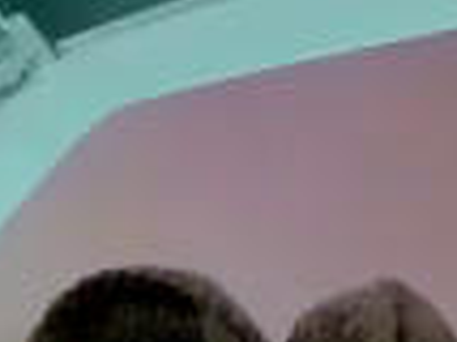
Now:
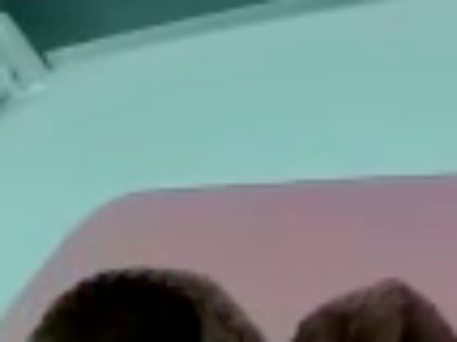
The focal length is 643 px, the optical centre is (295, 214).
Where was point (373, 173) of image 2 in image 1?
[283, 66]
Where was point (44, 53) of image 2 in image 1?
[54, 42]
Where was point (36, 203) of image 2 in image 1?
[61, 126]
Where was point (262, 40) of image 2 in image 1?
[220, 11]
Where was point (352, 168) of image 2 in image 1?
[270, 67]
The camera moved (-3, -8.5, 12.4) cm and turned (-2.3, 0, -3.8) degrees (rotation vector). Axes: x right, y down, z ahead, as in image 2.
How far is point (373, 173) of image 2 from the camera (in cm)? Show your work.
In image 1: (283, 66)
Lens distortion: small
With the camera's turn undone = (283, 66) rotated by (2.3, 0, 3.8) degrees = (294, 38)
Shift in y = 38 - 173 = -135 px
Pixels from centre = 38 - 214 = -176 px
Depth = (focal length * move down - pixels from centre * move ahead) / shift = (643 * (-8.5) - (-176) * 12.4) / (-135) = (-5465.5 - (-2182.4)) / (-135) = -3283.1 / (-135) = 24.3 cm
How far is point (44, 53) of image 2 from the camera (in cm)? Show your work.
In image 1: (54, 42)
Lens distortion: too large to triangulate
Estimated depth: about 47.7 cm
